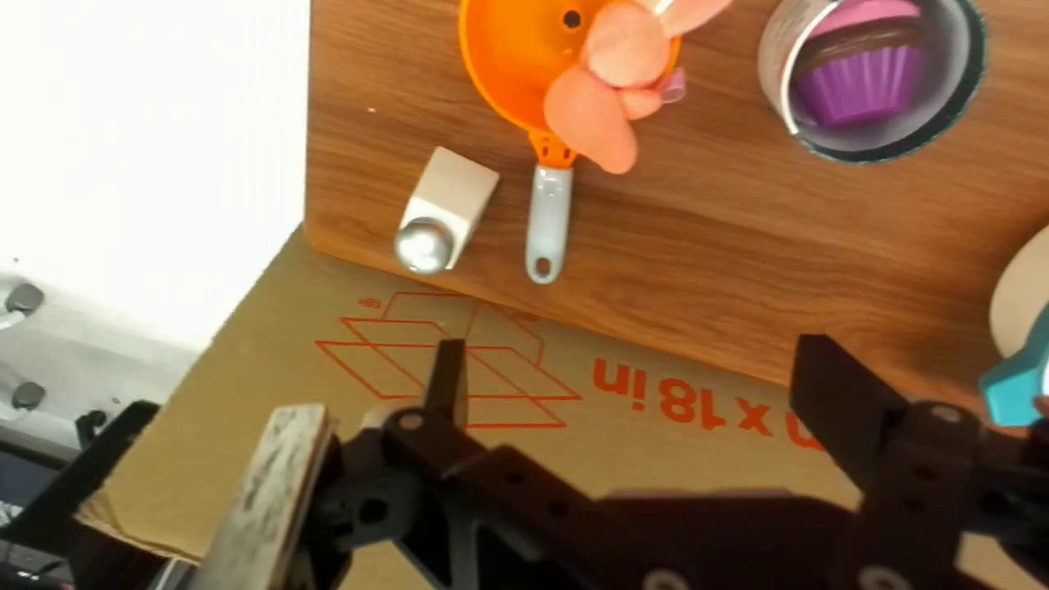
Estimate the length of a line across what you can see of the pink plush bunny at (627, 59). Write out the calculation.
Real size ≈ 4.3 cm
Endpoints: (588, 34), (678, 92)
Size in the image = √((678 − 588)² + (92 − 34)²) = 107 px
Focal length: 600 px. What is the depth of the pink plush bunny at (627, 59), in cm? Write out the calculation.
Depth = focal length × real size / size in the image = 600 × 4.3 / 107 = 24.1 cm
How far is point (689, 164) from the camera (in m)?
0.300
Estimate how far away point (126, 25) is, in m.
1.063
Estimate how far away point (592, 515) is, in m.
0.083
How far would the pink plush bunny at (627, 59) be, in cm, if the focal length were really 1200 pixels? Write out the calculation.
Depth = focal length × real size / size in the image = 1200 × 4.3 / 107 = 48.2 cm
